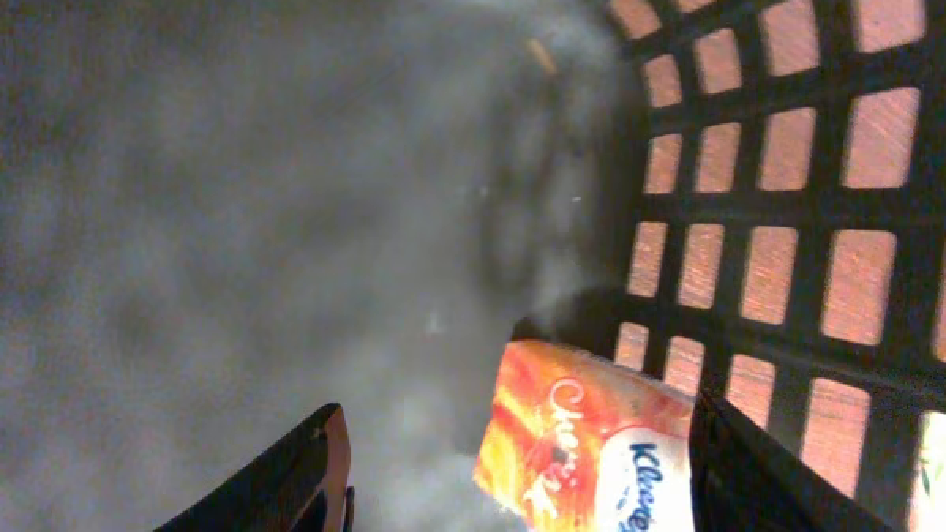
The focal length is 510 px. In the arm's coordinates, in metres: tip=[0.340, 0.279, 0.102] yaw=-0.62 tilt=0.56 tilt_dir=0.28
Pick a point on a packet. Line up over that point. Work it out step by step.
Packet: pixel (580, 466)
Spot straight below the gripper: (413, 341)
Gap right in the picture ≈ 0.038 m
Gap up in the picture ≈ -0.029 m
Picture right, in the arm's axes = (cos(yaw), sin(yaw)) = (cos(-0.62), sin(-0.62)) = (0.814, -0.581)
Picture up, in the arm's axes = (-sin(yaw), cos(yaw)) = (0.581, 0.814)
Move = gap right × picture right + gap up × picture up = 0.038 × (0.814, -0.581) + (-0.029) × (0.581, 0.814) = (0.014, -0.046) m
New position = tip + move = (0.340, 0.279) + (0.014, -0.046) = (0.354, 0.233) m
Length of the move = √(0.014² + (-0.046)²) = 0.048 m
Lined up before the move (within 0.02 m)? 0.048 ≥ 0.02, so no
